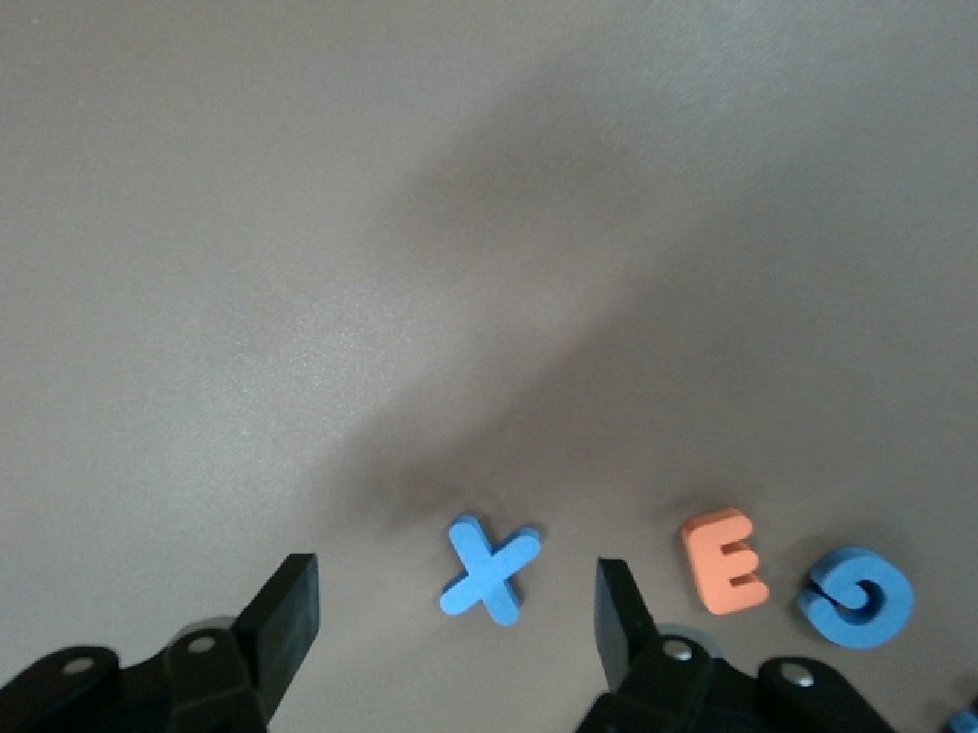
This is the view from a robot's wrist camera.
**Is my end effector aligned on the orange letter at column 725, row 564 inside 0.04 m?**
No.

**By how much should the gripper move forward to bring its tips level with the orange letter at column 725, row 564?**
1.0 in.

